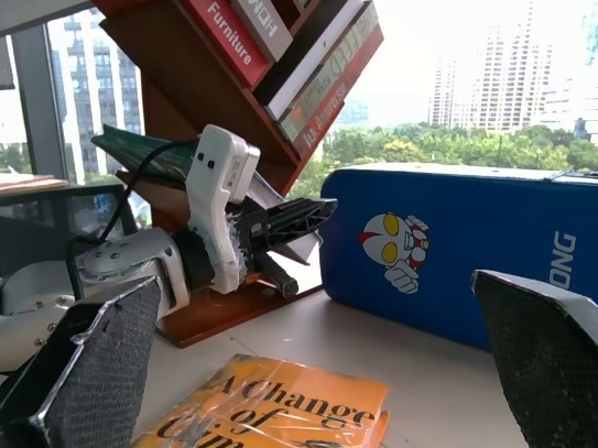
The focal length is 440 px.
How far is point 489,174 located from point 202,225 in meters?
0.261

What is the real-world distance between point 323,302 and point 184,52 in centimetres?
32.1

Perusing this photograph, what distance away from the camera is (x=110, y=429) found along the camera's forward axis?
0.228 ft

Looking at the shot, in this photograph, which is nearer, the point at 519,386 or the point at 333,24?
the point at 519,386

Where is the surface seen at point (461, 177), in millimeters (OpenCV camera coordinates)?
(145, -41, 398)

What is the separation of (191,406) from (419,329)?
0.267 m

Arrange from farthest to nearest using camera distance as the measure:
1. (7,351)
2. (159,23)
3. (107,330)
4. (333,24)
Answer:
(333,24)
(159,23)
(7,351)
(107,330)

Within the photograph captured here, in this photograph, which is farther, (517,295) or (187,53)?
(187,53)

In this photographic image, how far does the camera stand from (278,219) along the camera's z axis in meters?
0.369

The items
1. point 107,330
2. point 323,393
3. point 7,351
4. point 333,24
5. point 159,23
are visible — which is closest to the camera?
point 107,330

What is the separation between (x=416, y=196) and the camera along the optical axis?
16.88 inches

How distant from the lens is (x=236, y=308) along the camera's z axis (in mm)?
507

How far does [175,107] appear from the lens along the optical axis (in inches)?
21.07

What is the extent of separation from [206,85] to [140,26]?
8.0 cm

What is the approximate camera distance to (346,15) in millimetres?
498

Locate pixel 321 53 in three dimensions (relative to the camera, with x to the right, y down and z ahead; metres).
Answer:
(0.023, -0.185, 0.481)

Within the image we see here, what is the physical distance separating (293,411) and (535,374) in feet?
0.753

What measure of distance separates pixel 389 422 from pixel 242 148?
226 mm

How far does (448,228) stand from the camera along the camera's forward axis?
411 mm

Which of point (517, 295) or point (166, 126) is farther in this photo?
point (166, 126)

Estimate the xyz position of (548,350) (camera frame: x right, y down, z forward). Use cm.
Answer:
(4.3, 2.2, 7.5)

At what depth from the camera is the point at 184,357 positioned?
0.403 m

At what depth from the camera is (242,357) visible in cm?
34.5
